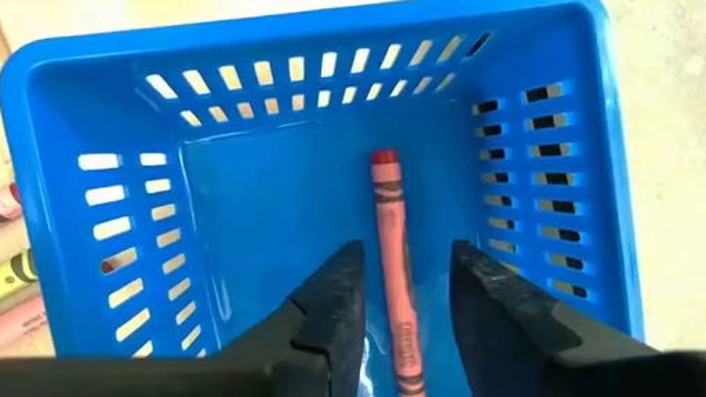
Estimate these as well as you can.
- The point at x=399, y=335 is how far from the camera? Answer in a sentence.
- The distance between the lens and the point at x=399, y=335 is 13.1 cm.
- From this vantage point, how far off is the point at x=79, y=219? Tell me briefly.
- The depth of the point at x=79, y=219 is 8.5 cm.
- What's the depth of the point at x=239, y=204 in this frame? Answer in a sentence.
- The camera is separated from the point at x=239, y=204 by 13.5 cm.
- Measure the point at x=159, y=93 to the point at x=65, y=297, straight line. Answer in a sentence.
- The vector from the point at x=159, y=93 to the point at x=65, y=297 has a length of 4.5 cm.
